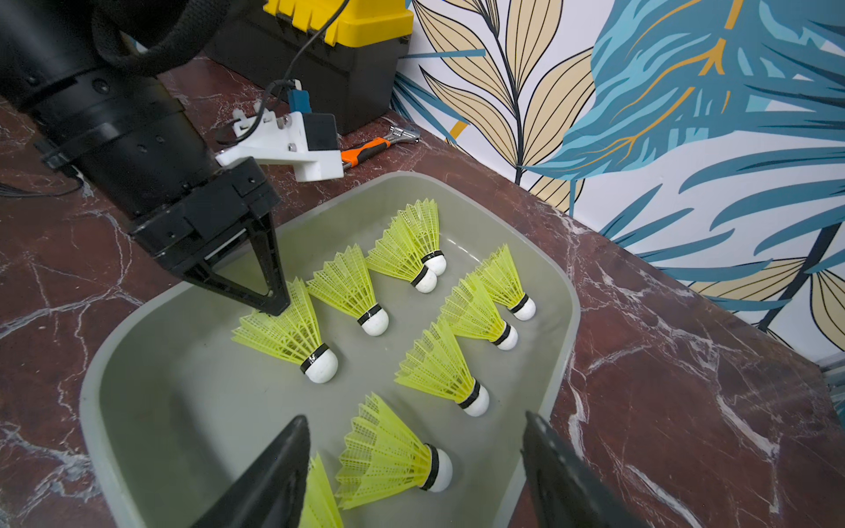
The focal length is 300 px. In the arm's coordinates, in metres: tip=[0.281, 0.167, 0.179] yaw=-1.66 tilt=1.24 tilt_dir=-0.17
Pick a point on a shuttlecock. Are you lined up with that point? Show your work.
Shuttlecock: at (393, 452)
Where the gripper would land, going straight down: (366, 494)
Gap right in the picture ≈ 0.014 m
Gap up in the picture ≈ 0.020 m
Picture right, in the arm's axes = (cos(yaw), sin(yaw)) = (cos(-1.66), sin(-1.66)) = (-0.089, -0.996)
Picture up, in the arm's axes = (-sin(yaw), cos(yaw)) = (0.996, -0.089)
Move = gap right × picture right + gap up × picture up = 0.014 × (-0.089, -0.996) + 0.020 × (0.996, -0.089) = (0.019, -0.016) m
Target = tip + move = (0.281, 0.167) + (0.019, -0.016) = (0.300, 0.151) m
Length of the move = √(0.019² + (-0.016)²) = 0.025 m
Lined up (within 0.02 m)? 0.025 ≥ 0.02, so no
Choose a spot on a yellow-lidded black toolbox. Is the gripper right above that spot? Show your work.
Yellow-lidded black toolbox: at (347, 27)
Where the gripper would land, going straight down: (366, 494)
Gap right in the picture ≈ -0.095 m
Gap up in the picture ≈ 0.428 m
Picture right, in the arm's axes = (cos(yaw), sin(yaw)) = (cos(-1.66), sin(-1.66)) = (-0.089, -0.996)
Picture up, in the arm's axes = (-sin(yaw), cos(yaw)) = (0.996, -0.089)
Move = gap right × picture right + gap up × picture up = -0.095 × (-0.089, -0.996) + 0.428 × (0.996, -0.089) = (0.435, 0.057) m
Target = tip + move = (0.281, 0.167) + (0.435, 0.057) = (0.716, 0.224) m
Length of the move = √(0.435² + 0.057²) = 0.439 m
Lined up (within 0.02 m)? 0.439 ≥ 0.02, so no
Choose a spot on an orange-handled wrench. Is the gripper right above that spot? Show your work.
Orange-handled wrench: at (367, 148)
Where the gripper would land, going straight down: (366, 494)
Gap right in the picture ≈ -0.049 m
Gap up in the picture ≈ 0.412 m
Picture right, in the arm's axes = (cos(yaw), sin(yaw)) = (cos(-1.66), sin(-1.66)) = (-0.089, -0.996)
Picture up, in the arm's axes = (-sin(yaw), cos(yaw)) = (0.996, -0.089)
Move = gap right × picture right + gap up × picture up = -0.049 × (-0.089, -0.996) + 0.412 × (0.996, -0.089) = (0.415, 0.012) m
Target = tip + move = (0.281, 0.167) + (0.415, 0.012) = (0.696, 0.179) m
Length of the move = √(0.415² + 0.012²) = 0.415 m
Lined up (within 0.02 m)? 0.415 ≥ 0.02, so no
